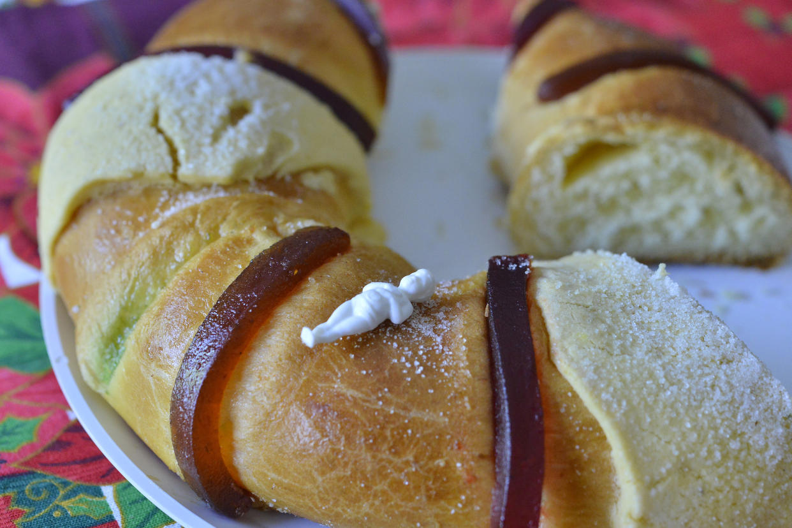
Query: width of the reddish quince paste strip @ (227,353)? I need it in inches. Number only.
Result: 0.4
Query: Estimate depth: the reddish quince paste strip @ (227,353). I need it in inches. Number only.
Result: 9.1
